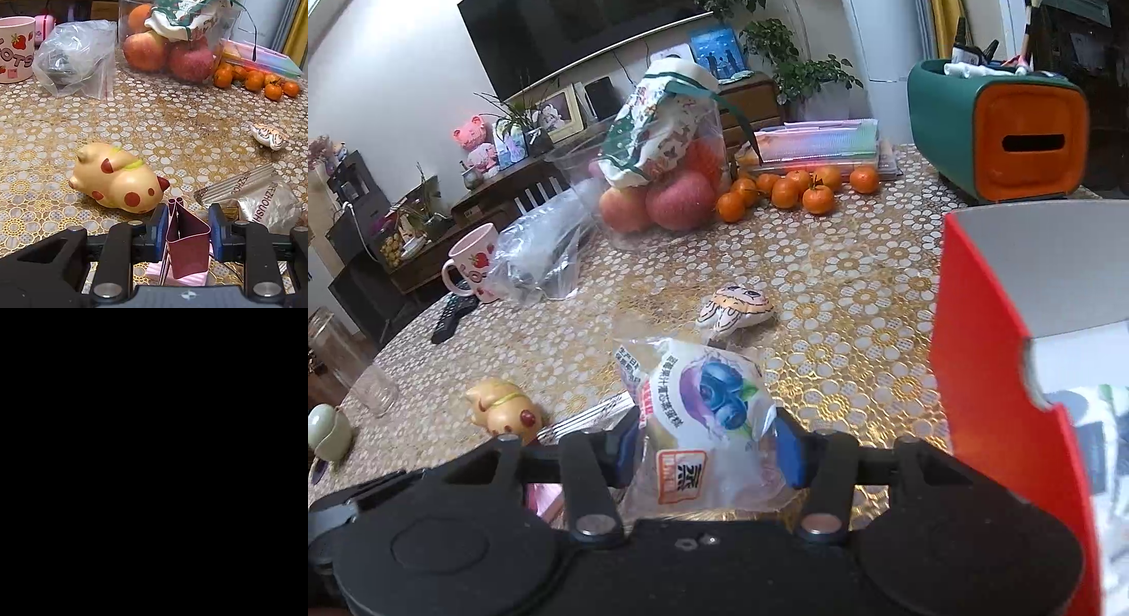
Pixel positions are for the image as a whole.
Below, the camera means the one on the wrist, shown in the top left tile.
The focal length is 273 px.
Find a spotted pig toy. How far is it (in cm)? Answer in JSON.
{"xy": [118, 178], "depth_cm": 19.9}
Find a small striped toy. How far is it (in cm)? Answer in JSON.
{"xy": [269, 137], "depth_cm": 32.4}
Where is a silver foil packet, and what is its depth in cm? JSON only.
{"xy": [267, 200], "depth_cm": 20.7}
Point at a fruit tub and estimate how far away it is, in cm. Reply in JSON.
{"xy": [176, 45], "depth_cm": 43.7}
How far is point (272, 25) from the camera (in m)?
1.528
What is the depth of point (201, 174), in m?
0.284
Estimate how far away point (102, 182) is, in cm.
19.9
